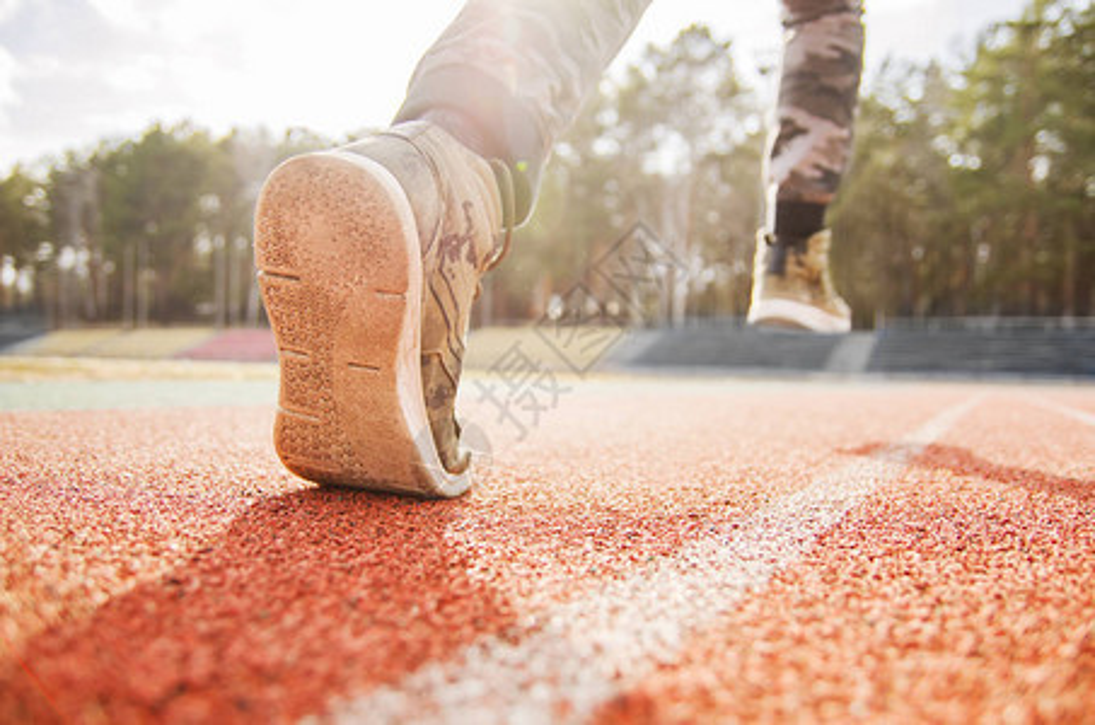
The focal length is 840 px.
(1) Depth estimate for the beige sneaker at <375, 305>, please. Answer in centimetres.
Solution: Approx. 45.5 centimetres
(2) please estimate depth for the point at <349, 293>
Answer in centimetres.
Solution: Approx. 45.5 centimetres
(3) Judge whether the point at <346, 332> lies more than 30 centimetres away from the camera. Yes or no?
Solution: Yes
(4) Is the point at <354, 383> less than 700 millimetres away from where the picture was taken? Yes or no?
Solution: Yes
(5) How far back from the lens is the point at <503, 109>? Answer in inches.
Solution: Approx. 20.8 inches
